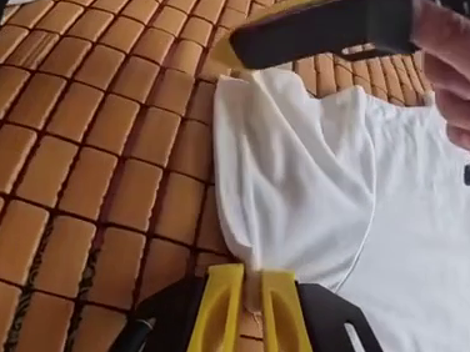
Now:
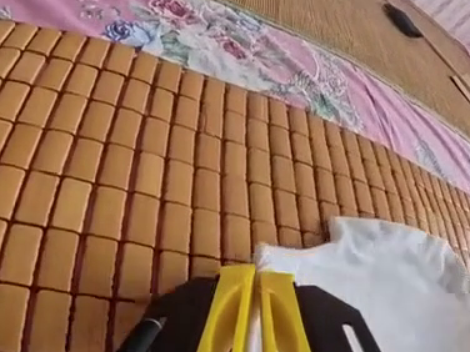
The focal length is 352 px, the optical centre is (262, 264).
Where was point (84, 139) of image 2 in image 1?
out of view
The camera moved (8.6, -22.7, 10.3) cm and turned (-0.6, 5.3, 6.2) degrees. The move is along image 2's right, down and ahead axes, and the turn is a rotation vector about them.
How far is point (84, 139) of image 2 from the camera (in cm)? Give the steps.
Match in image 1: out of view, so can't triangulate
Depth by eye ~ 22.1 cm
